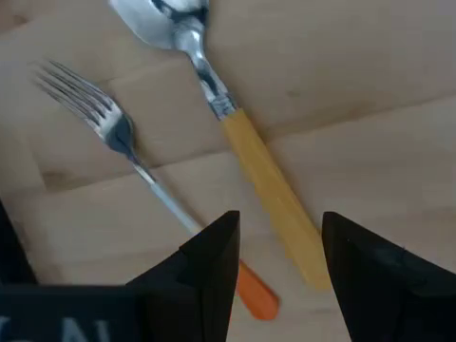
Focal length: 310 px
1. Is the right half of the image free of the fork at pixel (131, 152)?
yes
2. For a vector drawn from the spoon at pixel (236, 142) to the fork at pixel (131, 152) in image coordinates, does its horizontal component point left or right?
left
